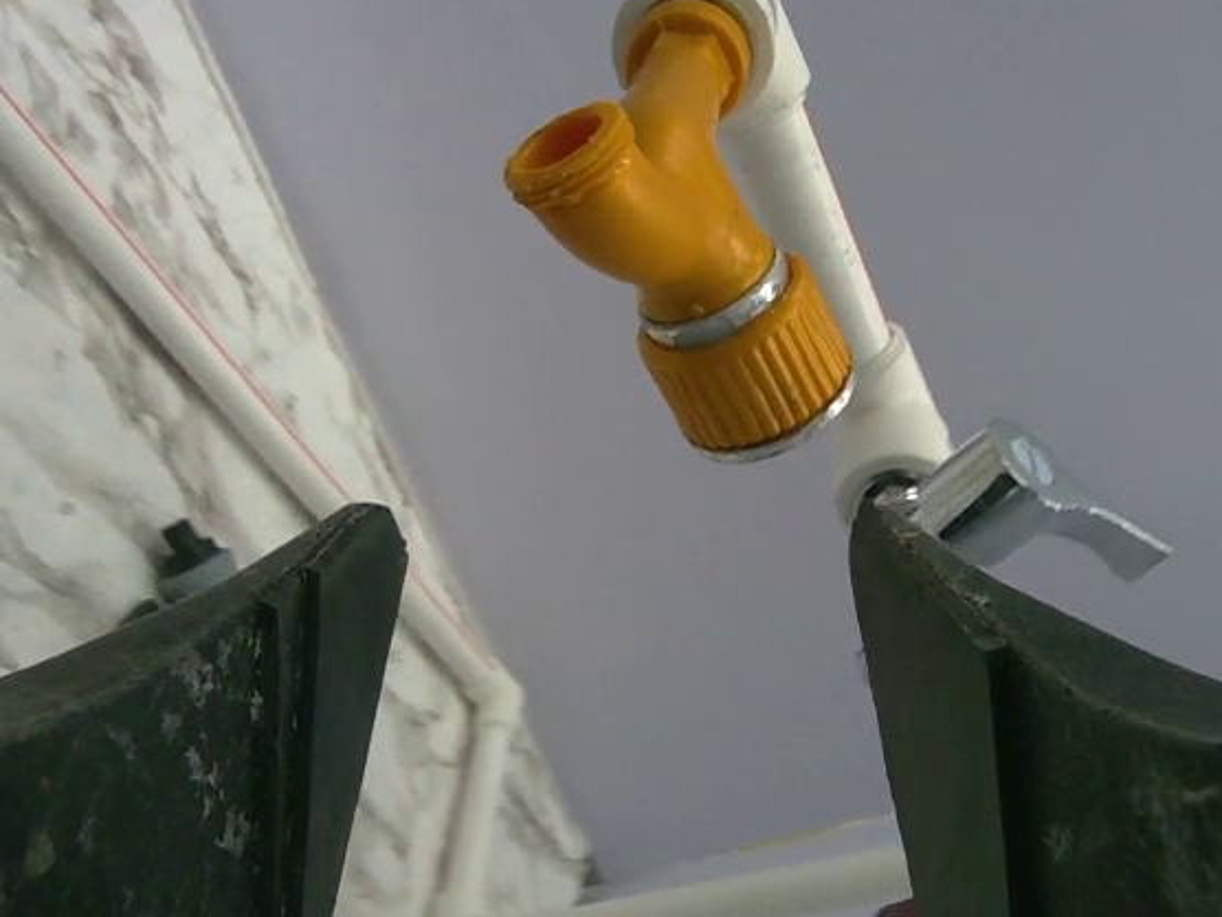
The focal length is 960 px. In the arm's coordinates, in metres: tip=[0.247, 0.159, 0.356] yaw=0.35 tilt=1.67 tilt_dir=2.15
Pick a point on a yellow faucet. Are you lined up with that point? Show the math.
Yellow faucet: at (686, 236)
Going straight down, the gripper lands: left of the image
Gap right in the image ≈ -0.027 m (as if seen from straight overhead; perspective puts the point's pixel right of the landing spot)
Gap up in the image ≈ 0.028 m
Image right, in the arm's axes = (cos(yaw), sin(yaw)) = (cos(0.35), sin(0.35)) = (0.939, 0.343)
Image up, in the arm's axes = (-sin(yaw), cos(yaw)) = (-0.343, 0.939)
Move = gap right × image right + gap up × image up = -0.027 × (0.939, 0.343) + 0.028 × (-0.343, 0.939) = (-0.035, 0.017) m
Target = tip + move = (0.247, 0.159) + (-0.035, 0.017) = (0.212, 0.176) m
Length of the move = √((-0.035)² + 0.017²) = 0.039 m
Lined up (within 0.02 m)? 0.039 ≥ 0.02, so no
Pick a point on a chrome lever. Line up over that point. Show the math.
Chrome lever: at (1038, 504)
Going straight down, the gripper lands: left of the image
Gap right in the image ≈ 0.100 m
Gap up in the image ≈ 0.071 m
Image right, in the arm's axes = (cos(yaw), sin(yaw)) = (cos(0.35), sin(0.35)) = (0.939, 0.343)
Image up, in the arm's axes = (-sin(yaw), cos(yaw)) = (-0.343, 0.939)
Move = gap right × image right + gap up × image up = 0.100 × (0.939, 0.343) + 0.071 × (-0.343, 0.939) = (0.070, 0.101) m
Target = tip + move = (0.247, 0.159) + (0.070, 0.101) = (0.317, 0.260) m
Length of the move = √(0.070² + 0.101²) = 0.123 m
Lined up before moving (within 0.02 m)? 0.123 ≥ 0.02, so no
